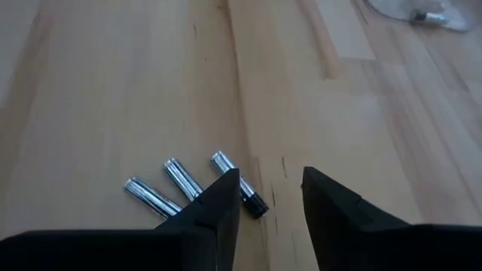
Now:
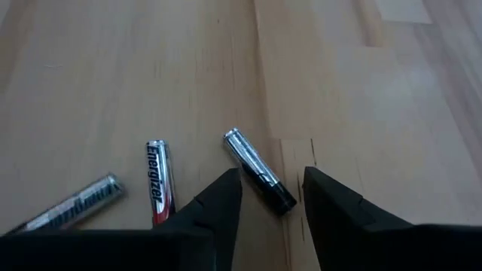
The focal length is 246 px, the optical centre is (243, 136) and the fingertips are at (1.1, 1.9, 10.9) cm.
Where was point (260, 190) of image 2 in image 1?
[243, 197]
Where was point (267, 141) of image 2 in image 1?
[247, 159]
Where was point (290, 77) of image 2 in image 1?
[264, 108]
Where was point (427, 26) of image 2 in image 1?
[372, 62]
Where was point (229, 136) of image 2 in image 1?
[215, 157]
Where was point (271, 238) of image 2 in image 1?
[252, 236]
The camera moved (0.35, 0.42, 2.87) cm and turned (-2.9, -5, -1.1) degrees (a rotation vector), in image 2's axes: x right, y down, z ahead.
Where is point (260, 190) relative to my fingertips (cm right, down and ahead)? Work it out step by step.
Match in image 1: (243, 197)
Lens distortion: small
Corrected for the turn = (243, 197) rotated by (2.9, 5, 1.1) degrees = (263, 184)
Shift in y = 184 - 190 = -6 px, too small to triangulate
Depth by eye ≈ 10.3 cm
Right of the camera = (x - centre x) * depth / focal length = (260 - 243) * 10.3 / 246 = 0.7 cm
Down from the camera = (y - centre y) * depth / focal length = (190 - 136) * 10.3 / 246 = 2.3 cm
Offset = (right, down, depth) - fingertips = (0.7, 2.3, 10.3) - (1.1, 1.9, 10.9) = (-0.4, 0.4, -0.6) cm
Would the fingertips close on that exact spot? yes
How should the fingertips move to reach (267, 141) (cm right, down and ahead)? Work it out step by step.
Match in image 1: (247, 159)
Lens distortion: small
Corrected for the turn = (247, 159) rotated by (2.9, 5, 1.1) degrees = (268, 147)
Shift in y = 147 - 141 = 6 px, too small to triangulate
Depth by eye ≈ 11.6 cm
Right of the camera = (x - centre x) * depth / focal length = (267 - 243) * 11.6 / 246 = 1.1 cm
Down from the camera = (y - centre y) * depth / focal length = (141 - 136) * 11.6 / 246 = 0.2 cm
Offset = (right, down, depth) - fingertips = (1.1, 0.2, 11.6) - (1.1, 1.9, 10.9) = (0.0, -1.7, 0.7) cm
Would the fingertips close on that exact spot? maybe
